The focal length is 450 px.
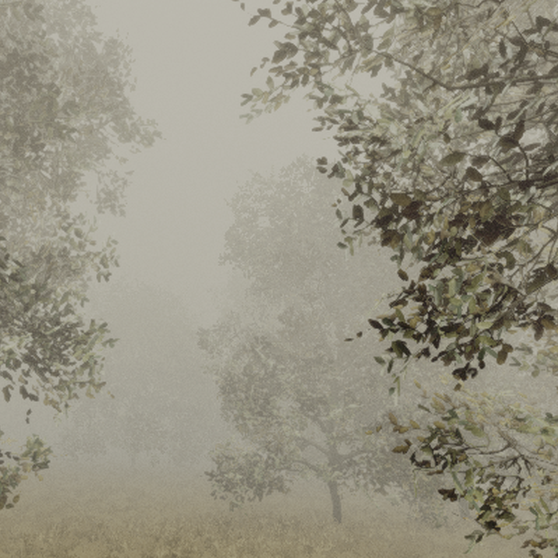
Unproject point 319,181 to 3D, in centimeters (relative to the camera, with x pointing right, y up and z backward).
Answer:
(143, 369, -1831)

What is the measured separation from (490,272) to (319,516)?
16.3 m

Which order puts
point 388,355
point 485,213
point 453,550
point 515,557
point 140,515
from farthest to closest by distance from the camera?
point 140,515 > point 453,550 > point 515,557 > point 485,213 > point 388,355

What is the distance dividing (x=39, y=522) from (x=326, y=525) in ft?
31.7

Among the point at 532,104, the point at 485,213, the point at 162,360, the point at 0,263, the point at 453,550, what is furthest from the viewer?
the point at 162,360

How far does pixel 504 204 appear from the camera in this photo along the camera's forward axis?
3539 millimetres

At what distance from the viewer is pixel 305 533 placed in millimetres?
12630

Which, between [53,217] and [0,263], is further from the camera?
[53,217]

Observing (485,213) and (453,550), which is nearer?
(485,213)

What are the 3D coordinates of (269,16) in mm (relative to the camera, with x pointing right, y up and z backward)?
(-122, 2177, -4040)

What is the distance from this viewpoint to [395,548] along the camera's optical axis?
531 inches

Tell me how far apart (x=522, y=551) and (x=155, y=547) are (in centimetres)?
1219

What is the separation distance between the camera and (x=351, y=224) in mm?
16548

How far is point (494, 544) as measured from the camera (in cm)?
1564

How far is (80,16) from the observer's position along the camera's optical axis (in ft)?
36.5

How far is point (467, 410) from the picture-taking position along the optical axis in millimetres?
4473

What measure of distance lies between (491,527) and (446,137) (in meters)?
3.35

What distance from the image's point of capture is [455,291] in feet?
10.5

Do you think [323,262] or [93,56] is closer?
[93,56]
